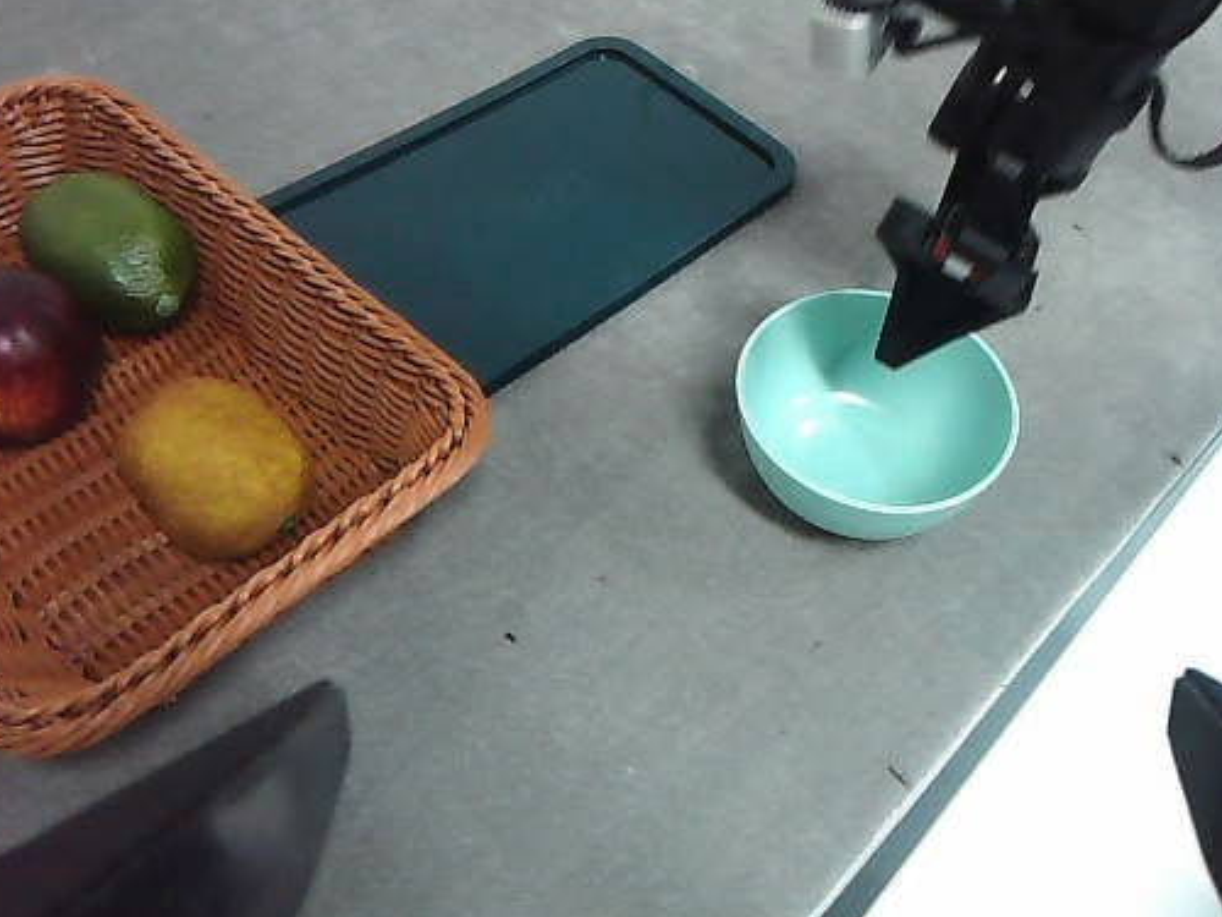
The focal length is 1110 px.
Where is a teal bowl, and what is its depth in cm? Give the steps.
Pixel: (868, 448)
Opposite edges: (742, 358), (996, 478)
Size in pixels = √((996 − 742)² + (478 − 358)²) = 281 px
Actual size ≈ 11.8 cm
Distance = focal length × actual size / size in pixels = 1110 × 11.8 / 281 = 46.6 cm
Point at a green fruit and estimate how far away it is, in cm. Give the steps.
Pixel: (96, 231)
Opposite edges: (42, 186), (183, 307)
Size in pixels = √((183 − 42)² + (307 − 186)²) = 186 px
Actual size ≈ 7.5 cm
Distance = focal length × actual size / size in pixels = 1110 × 7.5 / 186 = 44.8 cm
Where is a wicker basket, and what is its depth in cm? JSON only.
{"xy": [96, 619], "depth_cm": 40.8}
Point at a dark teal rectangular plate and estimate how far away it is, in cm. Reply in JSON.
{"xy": [546, 199], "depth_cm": 58.0}
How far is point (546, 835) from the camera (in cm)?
39.1
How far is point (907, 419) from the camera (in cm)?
50.2
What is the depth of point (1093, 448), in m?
0.531
